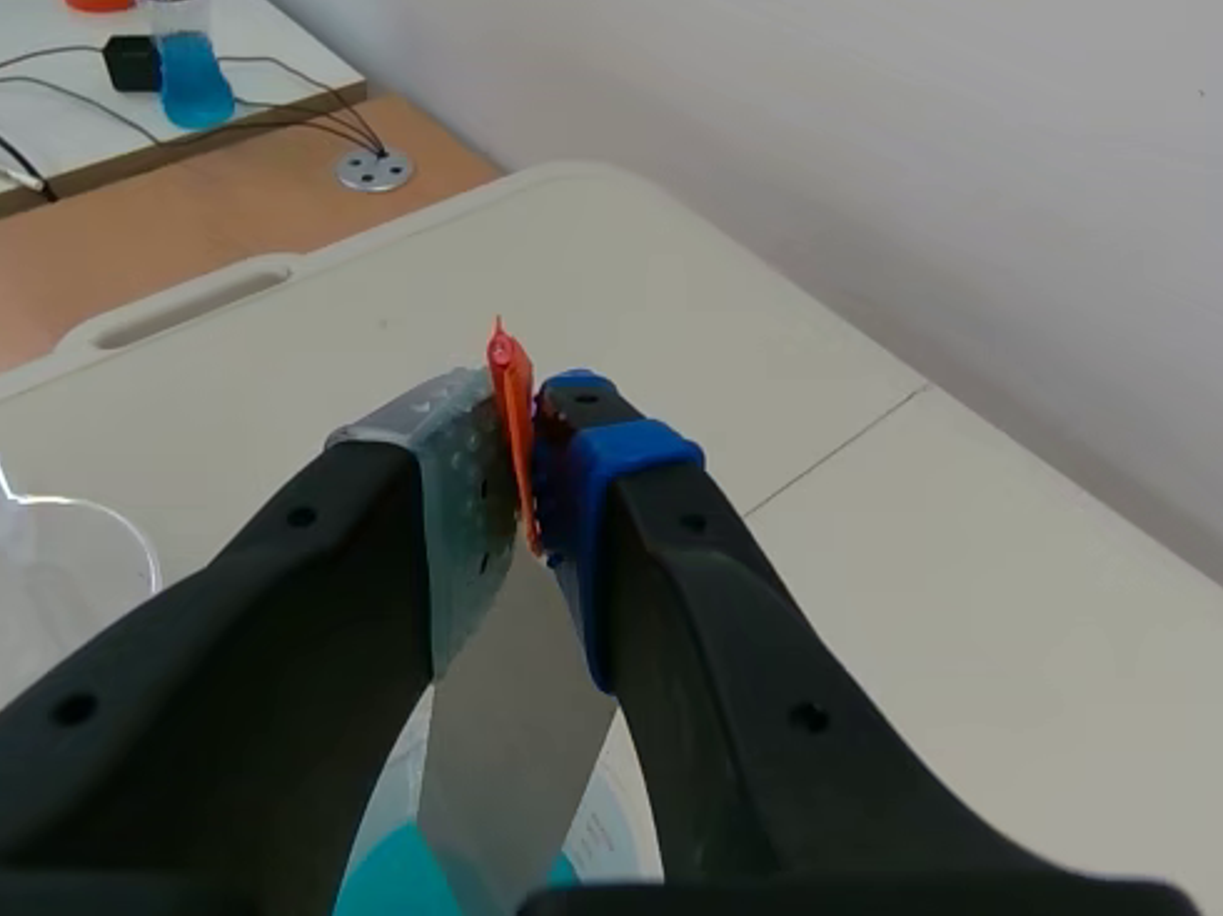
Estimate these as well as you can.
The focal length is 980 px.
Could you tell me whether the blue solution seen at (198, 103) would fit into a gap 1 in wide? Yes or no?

no

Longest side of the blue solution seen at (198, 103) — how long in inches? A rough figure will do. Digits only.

3

